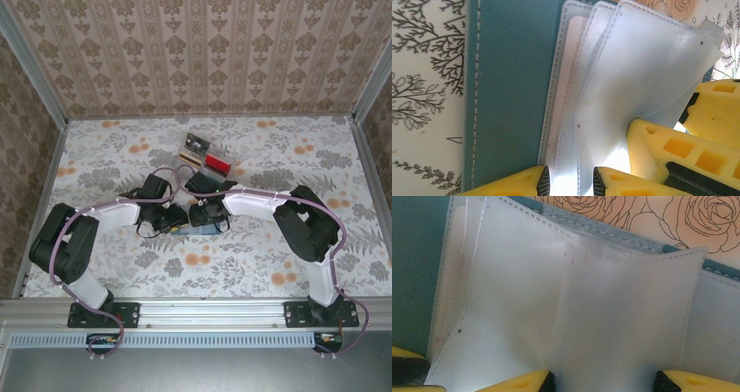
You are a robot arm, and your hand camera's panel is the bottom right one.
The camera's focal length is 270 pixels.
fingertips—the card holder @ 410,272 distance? 8.4 centimetres.
